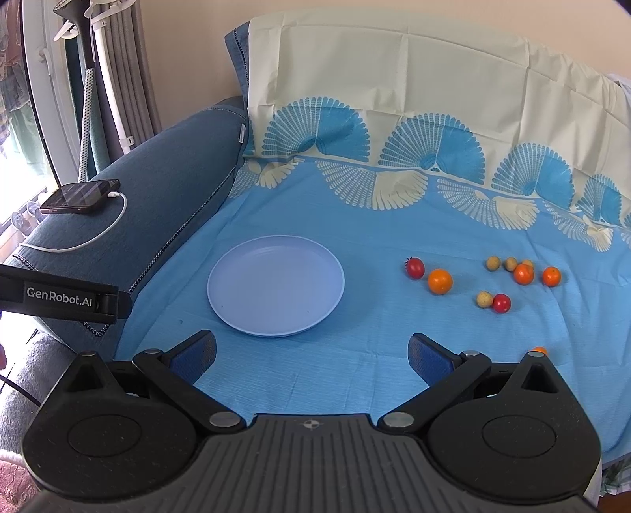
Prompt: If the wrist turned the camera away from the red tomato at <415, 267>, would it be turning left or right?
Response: left

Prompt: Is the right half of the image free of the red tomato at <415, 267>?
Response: no

